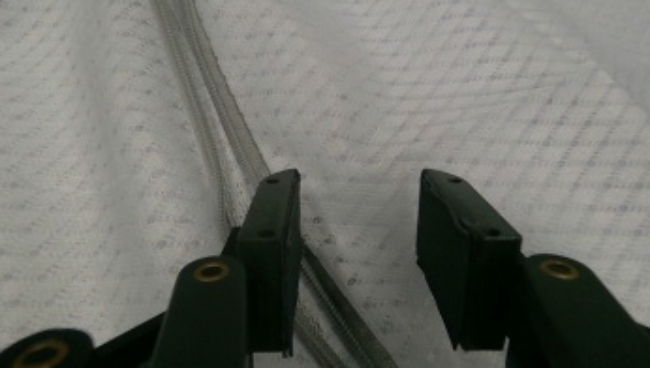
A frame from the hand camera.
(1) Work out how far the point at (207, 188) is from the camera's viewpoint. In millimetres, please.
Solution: 124 mm
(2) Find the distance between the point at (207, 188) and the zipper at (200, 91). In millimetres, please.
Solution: 37 mm
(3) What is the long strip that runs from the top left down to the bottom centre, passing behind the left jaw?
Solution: It is a zipper.
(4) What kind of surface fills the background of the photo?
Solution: It is a white, slightly rumpled fabric with a pattern of small holes.
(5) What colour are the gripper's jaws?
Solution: Black
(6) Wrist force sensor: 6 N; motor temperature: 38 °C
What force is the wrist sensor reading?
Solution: 6 N
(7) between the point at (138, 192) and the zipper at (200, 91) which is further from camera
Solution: The zipper at (200, 91)
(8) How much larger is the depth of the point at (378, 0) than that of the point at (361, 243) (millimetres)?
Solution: 59 mm
